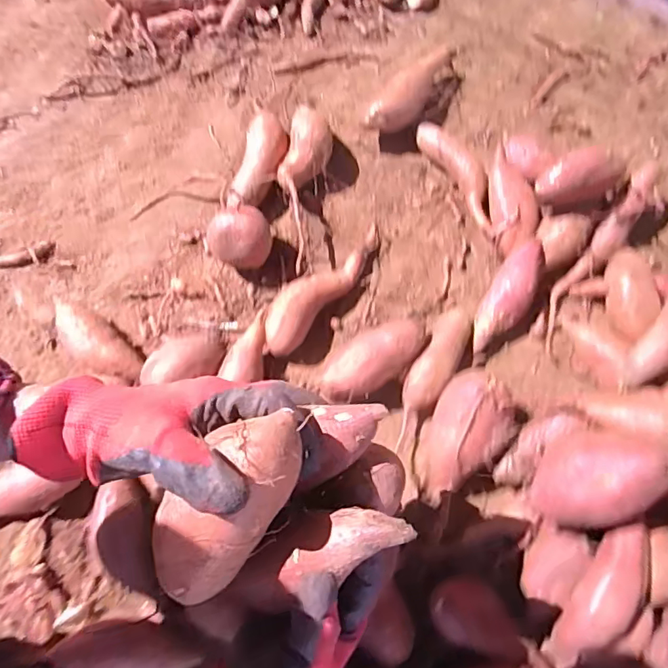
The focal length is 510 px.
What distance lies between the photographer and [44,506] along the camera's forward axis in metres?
0.515

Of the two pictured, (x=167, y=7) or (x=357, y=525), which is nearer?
(x=357, y=525)

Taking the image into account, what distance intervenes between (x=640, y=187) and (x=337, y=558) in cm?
55.0

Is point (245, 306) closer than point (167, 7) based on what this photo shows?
Yes

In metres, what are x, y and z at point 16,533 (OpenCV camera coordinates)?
(-0.333, 0.208, 0.535)

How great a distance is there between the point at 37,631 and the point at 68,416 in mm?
335

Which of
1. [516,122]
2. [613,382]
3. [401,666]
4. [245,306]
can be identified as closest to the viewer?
[401,666]

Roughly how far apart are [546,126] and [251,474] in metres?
0.631

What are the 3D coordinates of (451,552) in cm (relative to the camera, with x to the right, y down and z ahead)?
(11.8, 21.9, 51.4)

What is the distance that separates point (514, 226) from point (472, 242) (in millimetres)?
58

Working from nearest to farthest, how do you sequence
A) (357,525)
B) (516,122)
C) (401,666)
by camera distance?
(357,525), (401,666), (516,122)

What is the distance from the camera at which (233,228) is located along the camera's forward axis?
0.565 m

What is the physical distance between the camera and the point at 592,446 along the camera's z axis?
465 millimetres

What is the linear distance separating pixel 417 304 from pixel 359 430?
1.015ft

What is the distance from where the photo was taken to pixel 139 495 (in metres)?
0.512

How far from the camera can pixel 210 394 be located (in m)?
0.317

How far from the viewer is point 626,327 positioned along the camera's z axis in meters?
0.560

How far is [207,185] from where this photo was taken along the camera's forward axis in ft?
2.116

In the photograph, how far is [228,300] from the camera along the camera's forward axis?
604mm

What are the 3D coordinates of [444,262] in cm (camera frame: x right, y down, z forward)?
(13.4, -8.7, 62.2)

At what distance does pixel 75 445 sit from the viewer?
0.993ft

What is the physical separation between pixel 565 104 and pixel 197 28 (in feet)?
1.685

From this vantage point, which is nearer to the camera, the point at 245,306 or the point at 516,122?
the point at 245,306
